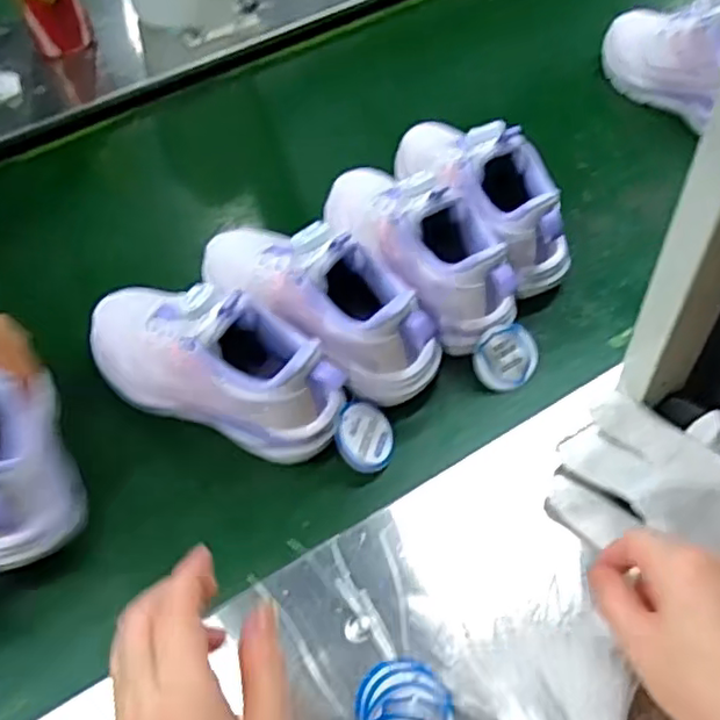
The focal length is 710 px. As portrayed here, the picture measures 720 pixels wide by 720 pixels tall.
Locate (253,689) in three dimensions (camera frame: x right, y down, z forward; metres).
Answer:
(-0.044, 0.137, 0.297)

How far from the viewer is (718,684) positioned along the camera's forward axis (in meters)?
0.289

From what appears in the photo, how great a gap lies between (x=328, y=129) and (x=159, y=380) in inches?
13.83

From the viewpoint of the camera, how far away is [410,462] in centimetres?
51.0

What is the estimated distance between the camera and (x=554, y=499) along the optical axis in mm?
448

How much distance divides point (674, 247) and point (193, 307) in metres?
0.291

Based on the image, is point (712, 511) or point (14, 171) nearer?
point (712, 511)

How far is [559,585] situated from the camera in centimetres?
42.7

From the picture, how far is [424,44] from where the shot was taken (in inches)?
30.17

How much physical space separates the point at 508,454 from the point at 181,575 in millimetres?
247

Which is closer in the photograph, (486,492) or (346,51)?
(486,492)

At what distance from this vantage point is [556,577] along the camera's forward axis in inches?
17.02

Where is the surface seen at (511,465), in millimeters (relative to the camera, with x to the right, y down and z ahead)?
(102, 71, 479)

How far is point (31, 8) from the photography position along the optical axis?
29.21 inches

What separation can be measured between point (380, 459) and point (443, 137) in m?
0.318

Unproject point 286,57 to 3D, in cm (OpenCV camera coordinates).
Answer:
(-8.2, -33.5, 78.9)

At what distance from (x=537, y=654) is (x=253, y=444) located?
0.766 feet

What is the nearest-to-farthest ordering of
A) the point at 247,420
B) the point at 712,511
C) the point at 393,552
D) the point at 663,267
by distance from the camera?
the point at 663,267, the point at 712,511, the point at 393,552, the point at 247,420

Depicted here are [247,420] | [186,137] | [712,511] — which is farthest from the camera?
[186,137]

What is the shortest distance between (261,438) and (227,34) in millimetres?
529

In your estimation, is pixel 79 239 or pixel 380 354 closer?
pixel 380 354

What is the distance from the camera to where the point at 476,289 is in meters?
0.527

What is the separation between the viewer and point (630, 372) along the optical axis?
0.405 m
